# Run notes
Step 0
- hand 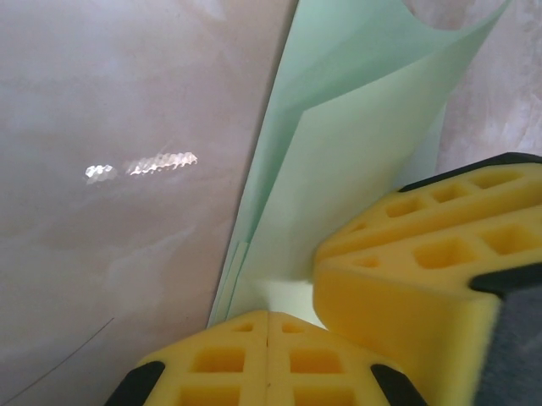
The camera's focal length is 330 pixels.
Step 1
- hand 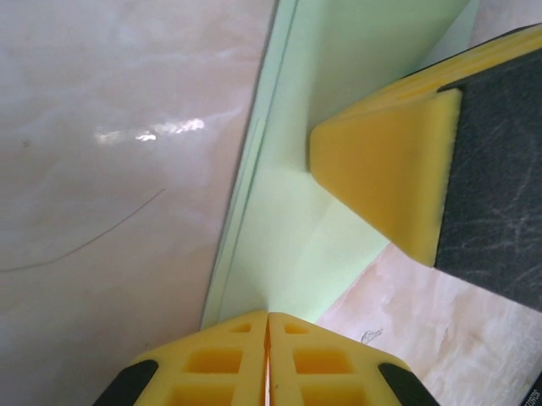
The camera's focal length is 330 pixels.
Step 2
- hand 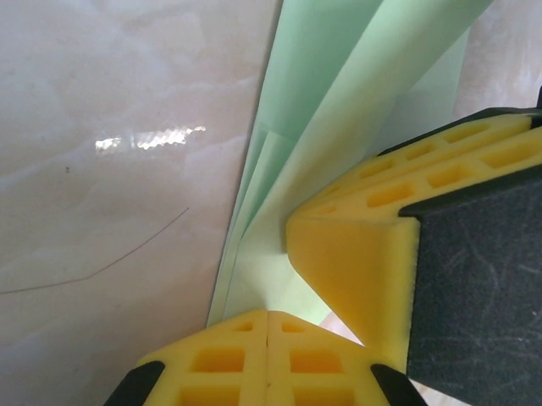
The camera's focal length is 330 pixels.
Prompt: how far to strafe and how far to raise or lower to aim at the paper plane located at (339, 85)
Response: 2.0 centimeters to the right; 6.1 centimeters up

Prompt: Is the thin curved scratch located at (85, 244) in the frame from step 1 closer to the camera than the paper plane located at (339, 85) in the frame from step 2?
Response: Yes

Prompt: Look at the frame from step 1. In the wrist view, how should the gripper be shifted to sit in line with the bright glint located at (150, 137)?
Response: 2.4 centimeters to the left; 5.5 centimeters up

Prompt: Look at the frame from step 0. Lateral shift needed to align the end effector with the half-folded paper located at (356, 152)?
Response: 2.8 centimeters to the right

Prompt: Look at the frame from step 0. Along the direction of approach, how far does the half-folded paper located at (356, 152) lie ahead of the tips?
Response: 3.3 centimeters

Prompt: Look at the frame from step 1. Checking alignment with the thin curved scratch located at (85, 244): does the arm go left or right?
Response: Left

